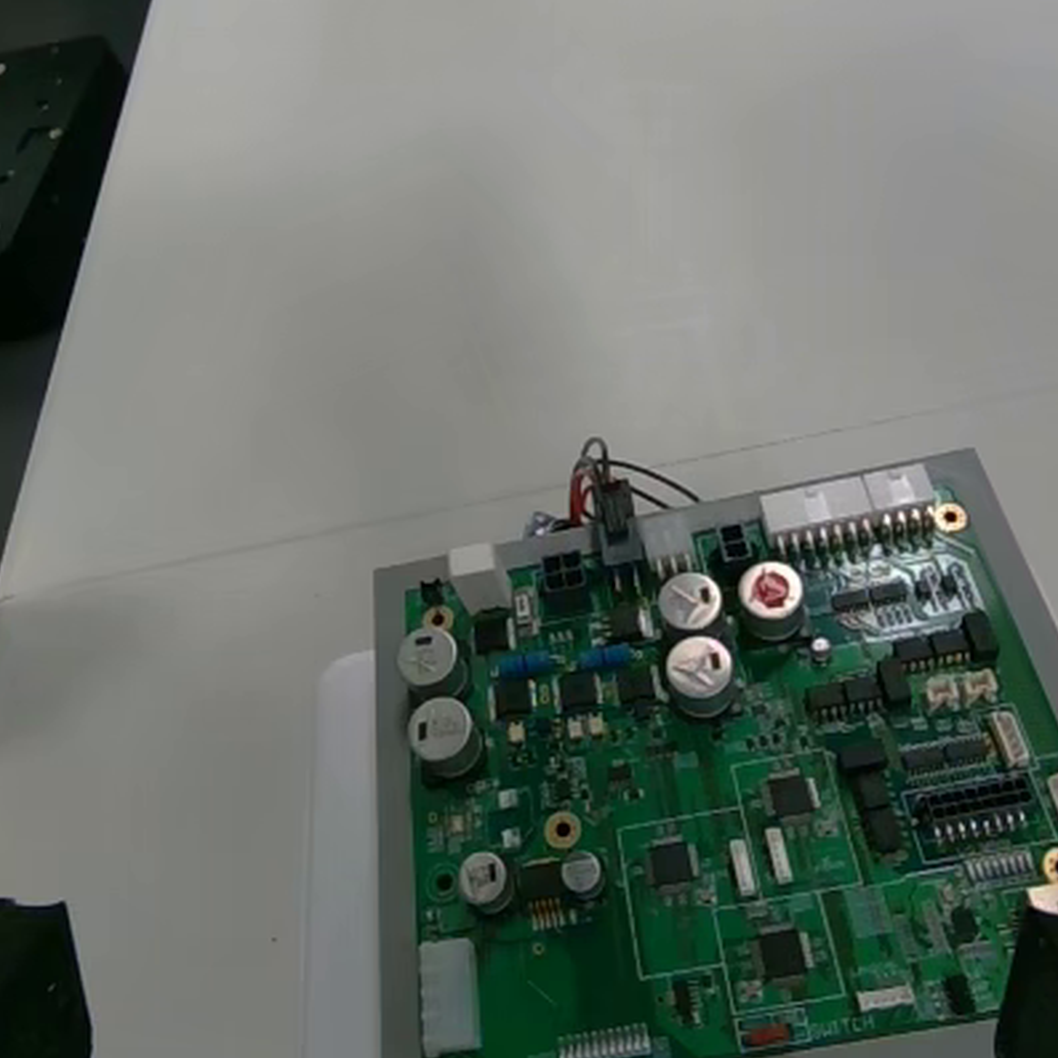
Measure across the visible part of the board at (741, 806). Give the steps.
Physical size: about 14.3 cm
Edge pixels: (694, 509), (780, 1052)
Size in the image = sqrt((780 - 694)^2 + (1052 - 509)^2) = 550 px
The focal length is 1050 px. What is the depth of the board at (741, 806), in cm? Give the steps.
Depth = focal length * physical size / size in the image = 1050 * 14.3 / 550 = 27.3 cm
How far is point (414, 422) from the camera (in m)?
0.563
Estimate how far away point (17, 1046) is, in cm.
8.4
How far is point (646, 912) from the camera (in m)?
0.261
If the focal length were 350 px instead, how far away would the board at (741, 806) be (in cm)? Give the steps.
Depth = focal length * physical size / size in the image = 350 * 14.3 / 550 = 9.1 cm
